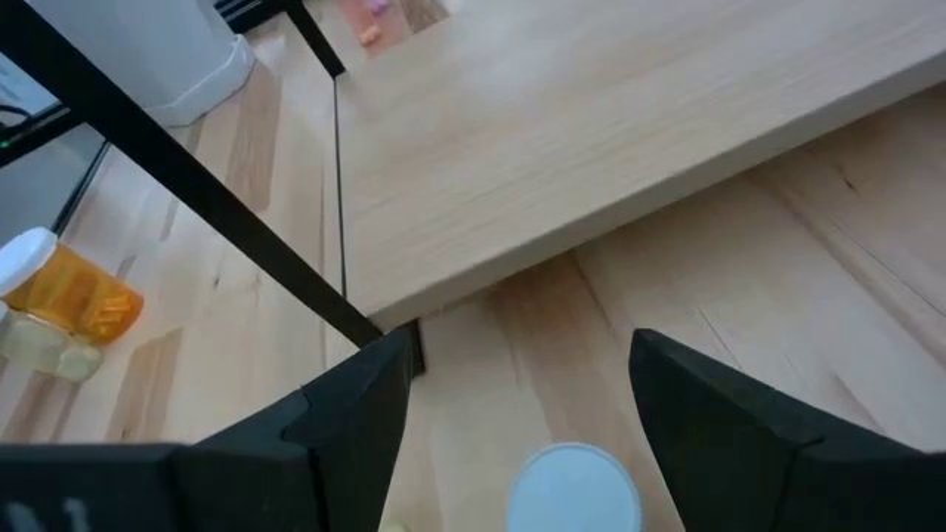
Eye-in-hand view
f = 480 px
- How far is it from the fingertips to the white bottle cap at column 27, row 250? (Unit: centimeters) Answer in a sentence.
- The white bottle cap at column 27, row 250 is located 30.3 cm from the end effector's fingertips.
